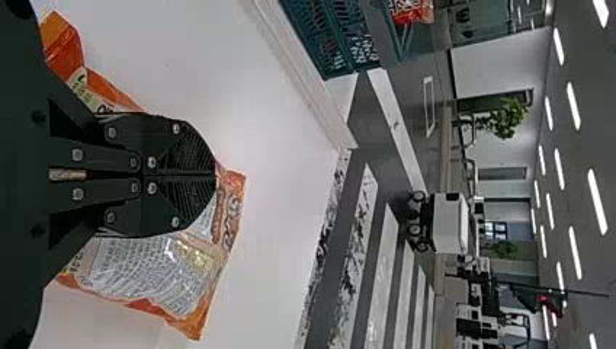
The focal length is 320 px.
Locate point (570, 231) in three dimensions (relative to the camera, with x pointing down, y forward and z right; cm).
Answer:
(139.9, 743.7, 611.9)

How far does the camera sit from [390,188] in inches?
141.64

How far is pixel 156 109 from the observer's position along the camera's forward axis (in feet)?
0.996

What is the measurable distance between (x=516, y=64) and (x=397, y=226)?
8.074 meters

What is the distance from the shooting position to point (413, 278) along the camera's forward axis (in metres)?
4.375

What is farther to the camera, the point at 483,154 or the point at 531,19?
the point at 483,154

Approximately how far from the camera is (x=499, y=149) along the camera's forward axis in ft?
35.602

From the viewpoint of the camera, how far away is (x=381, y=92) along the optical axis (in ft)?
11.535

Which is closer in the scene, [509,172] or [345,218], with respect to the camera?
[345,218]

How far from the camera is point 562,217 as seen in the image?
8.118 metres

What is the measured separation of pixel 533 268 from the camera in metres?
12.267

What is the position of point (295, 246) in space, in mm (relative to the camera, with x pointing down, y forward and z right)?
(118, 507, -28)

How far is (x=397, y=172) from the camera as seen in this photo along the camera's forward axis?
3924 mm

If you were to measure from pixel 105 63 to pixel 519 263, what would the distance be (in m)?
15.349

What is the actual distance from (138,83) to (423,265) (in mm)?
5319

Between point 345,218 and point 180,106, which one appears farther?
point 345,218

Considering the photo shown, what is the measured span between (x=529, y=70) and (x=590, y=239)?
5.280 m
